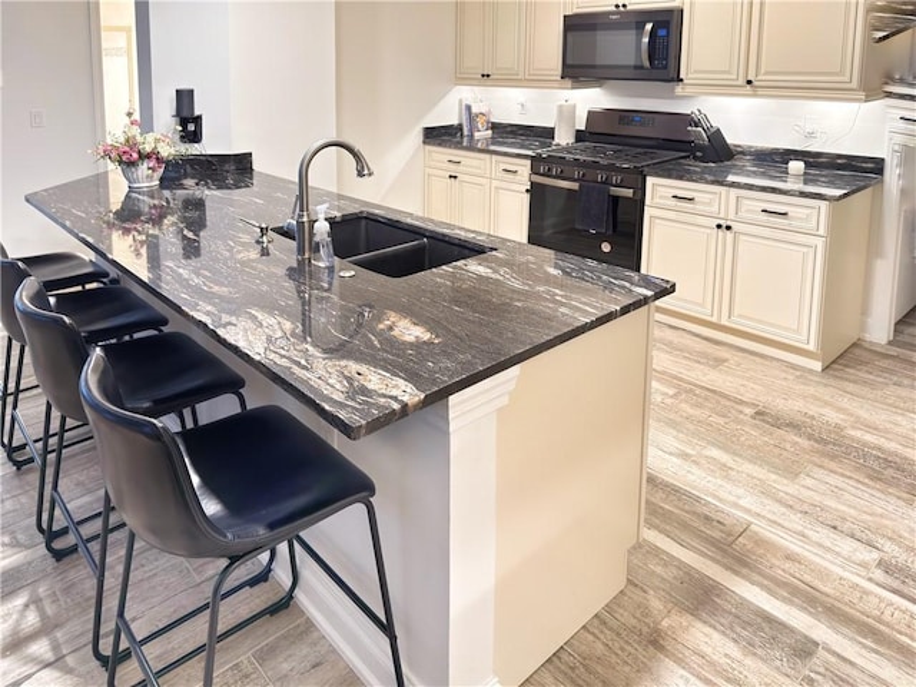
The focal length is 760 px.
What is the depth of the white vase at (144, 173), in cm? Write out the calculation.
Endpoints: (118, 167), (164, 167)
True span ≈ 20.3 cm
Span in pixels = 164 − 118 = 46 px
Distance = focal length × true span ÷ span in pixels = 760 × 20.3 ÷ 46 = 335.4 cm
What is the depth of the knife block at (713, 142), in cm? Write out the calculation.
Endpoints: (694, 148), (732, 148)
True span ≈ 22.5 cm
Span in pixels = 732 − 694 = 38 px
Distance = focal length × true span ÷ span in pixels = 760 × 22.5 ÷ 38 = 450.0 cm
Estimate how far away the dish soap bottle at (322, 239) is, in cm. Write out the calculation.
Endpoints: (323, 203), (323, 267)
True span ≈ 19.2 cm
Span in pixels = 267 − 203 = 64 px
Distance = focal length × true span ÷ span in pixels = 760 × 19.2 ÷ 64 = 228.0 cm
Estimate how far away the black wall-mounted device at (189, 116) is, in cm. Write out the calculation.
Endpoints: (187, 88), (189, 144)
True span ≈ 31.3 cm
Span in pixels = √((189 − 187)² + (144 − 88)²) = 56 px
Distance = focal length × true span ÷ span in pixels = 760 × 31.3 ÷ 56 = 424.8 cm
